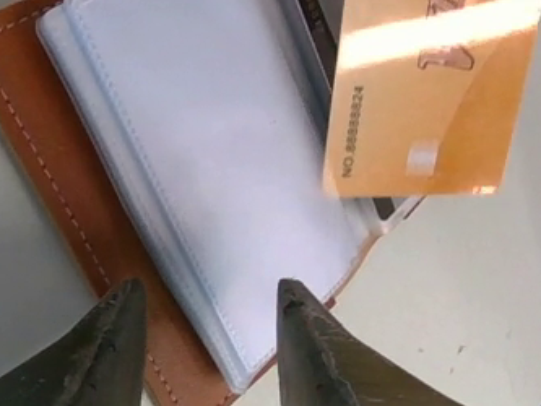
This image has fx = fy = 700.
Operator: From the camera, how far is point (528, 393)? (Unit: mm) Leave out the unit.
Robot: 289
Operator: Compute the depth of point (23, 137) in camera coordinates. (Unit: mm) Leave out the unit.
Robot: 134
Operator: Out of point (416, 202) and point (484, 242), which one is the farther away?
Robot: point (484, 242)
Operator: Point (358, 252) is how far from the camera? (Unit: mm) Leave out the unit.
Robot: 201
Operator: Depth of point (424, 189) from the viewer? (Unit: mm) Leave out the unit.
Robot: 200
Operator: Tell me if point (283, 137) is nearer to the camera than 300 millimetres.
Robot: Yes.
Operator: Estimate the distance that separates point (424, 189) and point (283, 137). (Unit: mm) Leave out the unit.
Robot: 47
